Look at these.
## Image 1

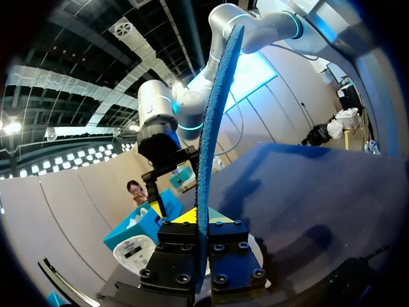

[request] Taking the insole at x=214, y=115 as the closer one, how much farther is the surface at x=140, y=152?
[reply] around 0.161 metres
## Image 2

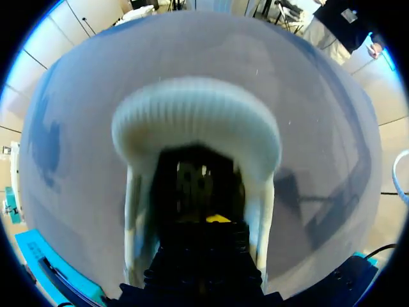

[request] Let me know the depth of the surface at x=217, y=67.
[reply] around 0.151 metres
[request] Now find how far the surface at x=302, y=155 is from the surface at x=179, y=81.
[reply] around 0.182 metres
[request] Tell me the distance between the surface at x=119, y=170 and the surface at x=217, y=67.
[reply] around 0.179 metres
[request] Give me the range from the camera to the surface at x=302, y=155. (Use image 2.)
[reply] around 0.142 metres
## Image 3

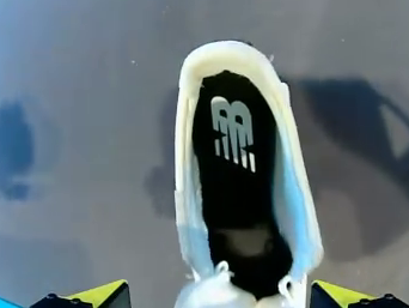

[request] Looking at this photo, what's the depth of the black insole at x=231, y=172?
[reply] around 0.192 metres
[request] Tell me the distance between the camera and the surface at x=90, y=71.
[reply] around 0.249 metres
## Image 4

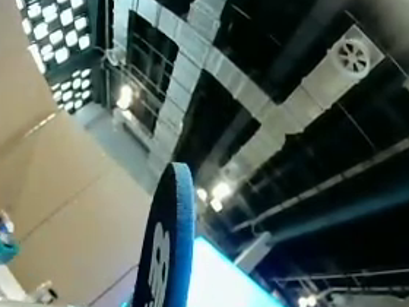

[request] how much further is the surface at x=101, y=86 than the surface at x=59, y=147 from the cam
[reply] around 6.224 metres
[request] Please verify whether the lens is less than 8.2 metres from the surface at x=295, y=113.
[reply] yes
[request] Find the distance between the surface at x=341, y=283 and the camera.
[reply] around 6.579 metres
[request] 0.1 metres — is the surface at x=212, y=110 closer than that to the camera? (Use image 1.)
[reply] yes
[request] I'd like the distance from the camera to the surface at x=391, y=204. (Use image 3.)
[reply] around 0.206 metres
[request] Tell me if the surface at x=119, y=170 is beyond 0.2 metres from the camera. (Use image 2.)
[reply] no
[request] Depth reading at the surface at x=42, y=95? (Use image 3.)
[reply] around 0.262 metres
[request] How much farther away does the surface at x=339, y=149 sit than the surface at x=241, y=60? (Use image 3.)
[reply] around 0.096 metres
